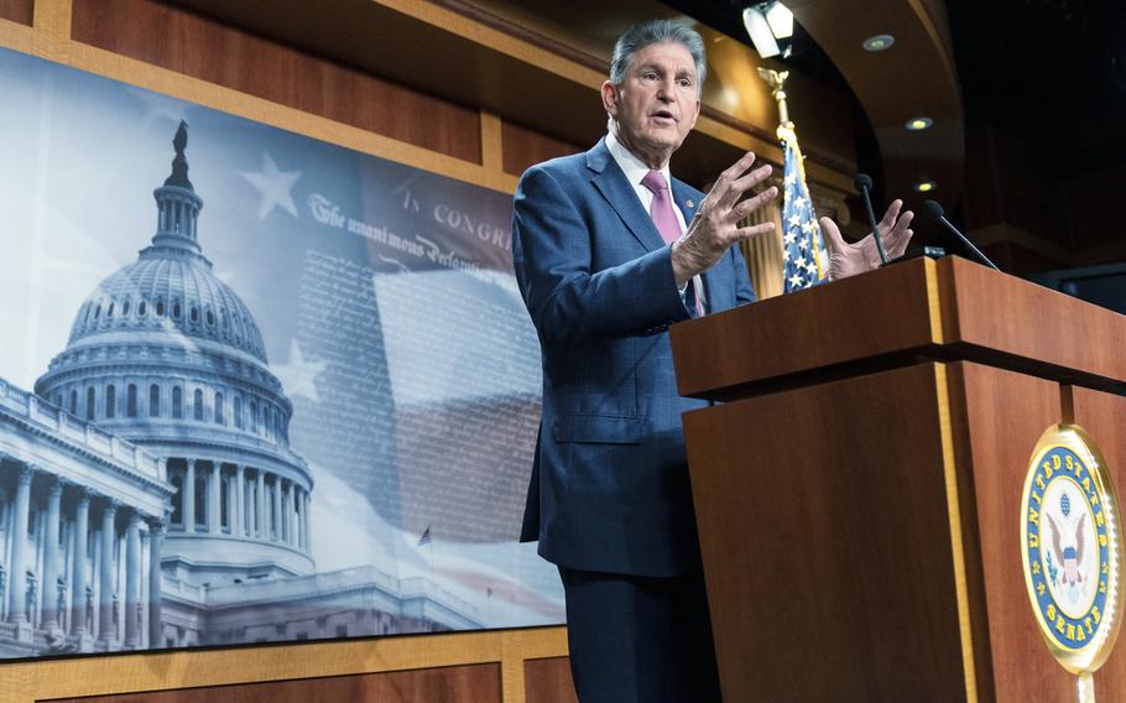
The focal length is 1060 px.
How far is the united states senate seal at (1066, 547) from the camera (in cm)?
112.3
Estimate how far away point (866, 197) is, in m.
1.48
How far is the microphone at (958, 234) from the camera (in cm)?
139.3
